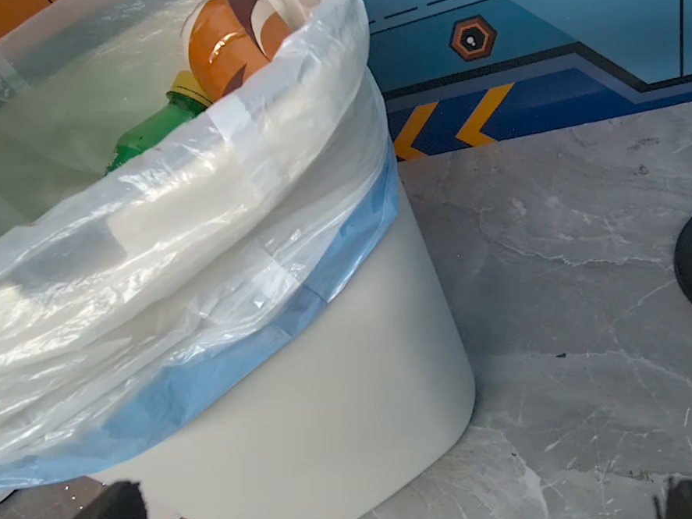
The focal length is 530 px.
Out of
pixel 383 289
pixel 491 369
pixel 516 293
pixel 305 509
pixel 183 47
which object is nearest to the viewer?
pixel 383 289

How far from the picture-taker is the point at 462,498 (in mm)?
358

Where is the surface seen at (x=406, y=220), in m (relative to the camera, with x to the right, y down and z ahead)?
(0.031, -0.019, 0.259)

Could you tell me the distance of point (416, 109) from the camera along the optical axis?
0.568 m

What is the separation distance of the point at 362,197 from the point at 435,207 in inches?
13.05

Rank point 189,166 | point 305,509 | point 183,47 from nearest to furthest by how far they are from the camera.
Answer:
point 189,166 < point 305,509 < point 183,47

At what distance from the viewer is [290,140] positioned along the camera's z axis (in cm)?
16.2

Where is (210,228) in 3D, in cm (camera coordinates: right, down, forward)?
(-4.0, -1.0, 16.5)

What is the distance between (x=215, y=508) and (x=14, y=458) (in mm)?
128

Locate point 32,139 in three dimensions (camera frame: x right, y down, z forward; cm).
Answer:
(-20.1, -7.5, 35.9)

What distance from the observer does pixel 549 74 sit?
501 mm

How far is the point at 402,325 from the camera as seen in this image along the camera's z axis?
27.5cm

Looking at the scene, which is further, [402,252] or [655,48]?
[655,48]

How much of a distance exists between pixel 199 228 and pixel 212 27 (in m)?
0.154

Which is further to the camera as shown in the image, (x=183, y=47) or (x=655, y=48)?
(x=655, y=48)

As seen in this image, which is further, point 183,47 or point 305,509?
point 183,47

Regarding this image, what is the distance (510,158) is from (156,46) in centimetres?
34.5

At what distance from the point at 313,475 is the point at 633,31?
0.447 m

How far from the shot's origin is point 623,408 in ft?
1.119

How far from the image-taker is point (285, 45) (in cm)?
16.6

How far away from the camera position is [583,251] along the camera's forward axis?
16.67 inches

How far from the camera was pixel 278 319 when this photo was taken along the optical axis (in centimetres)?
21.2

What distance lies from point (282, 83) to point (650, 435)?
0.311 m
